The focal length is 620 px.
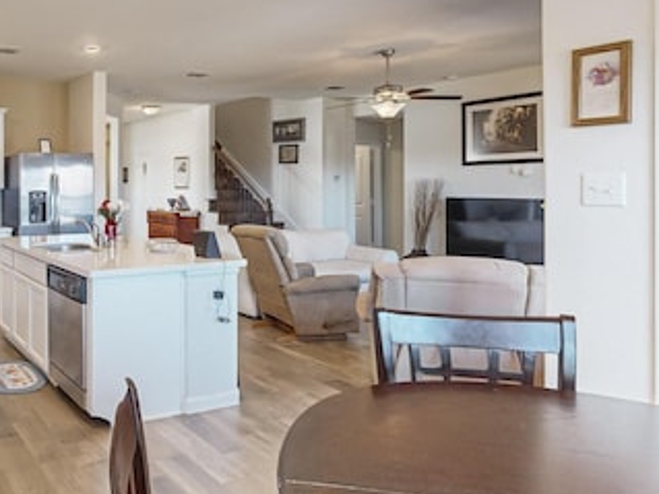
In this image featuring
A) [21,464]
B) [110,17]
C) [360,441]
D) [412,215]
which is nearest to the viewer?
[360,441]

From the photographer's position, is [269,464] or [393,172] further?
[393,172]

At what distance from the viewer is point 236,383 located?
3.95 metres

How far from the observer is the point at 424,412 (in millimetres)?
1540

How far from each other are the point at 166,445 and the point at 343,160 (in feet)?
23.4

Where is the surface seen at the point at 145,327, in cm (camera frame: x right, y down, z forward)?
(-107, 46, 348)

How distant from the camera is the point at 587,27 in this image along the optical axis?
245 centimetres

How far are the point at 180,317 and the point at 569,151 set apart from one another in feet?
7.33

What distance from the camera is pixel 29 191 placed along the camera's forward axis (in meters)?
6.22

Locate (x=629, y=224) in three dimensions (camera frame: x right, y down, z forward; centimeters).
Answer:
(103, -10, 243)

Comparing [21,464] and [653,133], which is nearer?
[653,133]

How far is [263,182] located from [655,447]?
30.3 feet

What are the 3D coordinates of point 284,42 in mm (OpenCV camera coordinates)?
(-432, -1898, 5565)

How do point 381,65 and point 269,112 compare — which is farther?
point 269,112

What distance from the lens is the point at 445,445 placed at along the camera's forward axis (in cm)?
137

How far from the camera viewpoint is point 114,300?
10.9 ft

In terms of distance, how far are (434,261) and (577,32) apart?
1683 mm

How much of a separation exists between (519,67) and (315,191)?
3432 mm

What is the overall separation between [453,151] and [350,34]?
10.3ft

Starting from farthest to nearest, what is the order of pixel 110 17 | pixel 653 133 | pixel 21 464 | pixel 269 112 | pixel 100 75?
pixel 269 112 > pixel 100 75 > pixel 110 17 > pixel 21 464 > pixel 653 133

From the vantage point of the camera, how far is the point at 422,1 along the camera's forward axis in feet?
14.6

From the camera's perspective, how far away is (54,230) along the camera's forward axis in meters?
6.47

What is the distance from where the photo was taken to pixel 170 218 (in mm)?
10319
